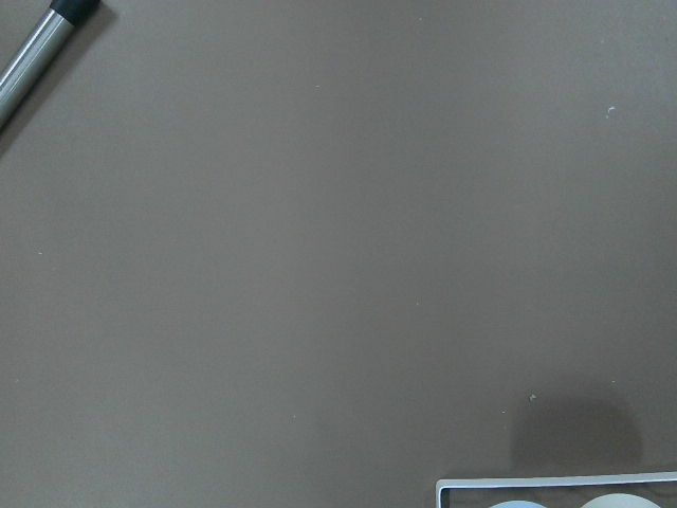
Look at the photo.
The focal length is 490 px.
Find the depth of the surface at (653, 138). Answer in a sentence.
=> The surface at (653, 138) sits about 43.4 centimeters away.
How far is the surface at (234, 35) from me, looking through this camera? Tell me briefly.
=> Around 44.8 centimeters.
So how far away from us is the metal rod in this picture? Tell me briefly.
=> Roughly 43.8 centimeters from the viewpoint.
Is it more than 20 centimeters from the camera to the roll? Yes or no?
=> I can't find the roll in this picture.
